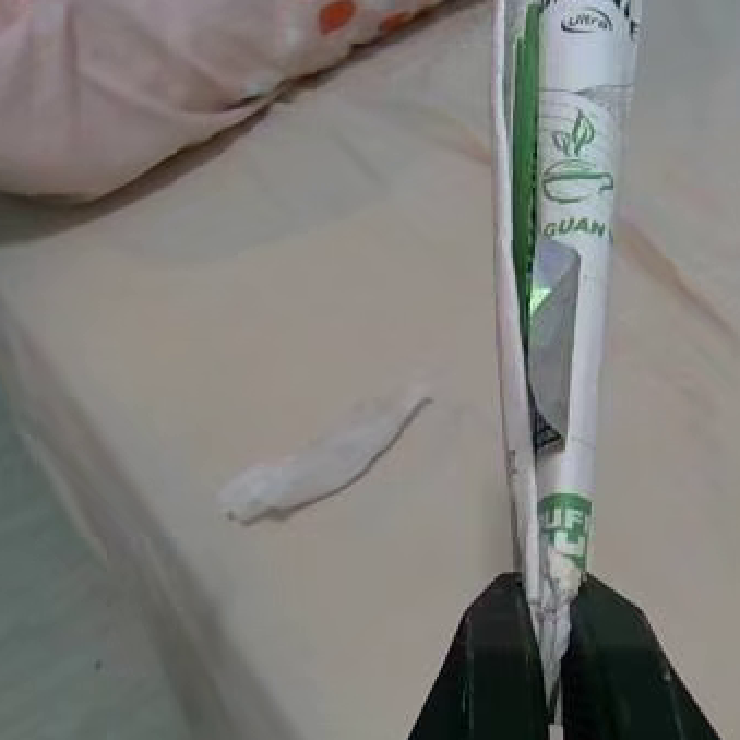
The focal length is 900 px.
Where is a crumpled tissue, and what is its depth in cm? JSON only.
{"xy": [324, 459], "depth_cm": 48.0}
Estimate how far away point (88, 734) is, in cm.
90.0
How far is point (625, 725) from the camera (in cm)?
7.6
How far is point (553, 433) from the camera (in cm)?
9.9
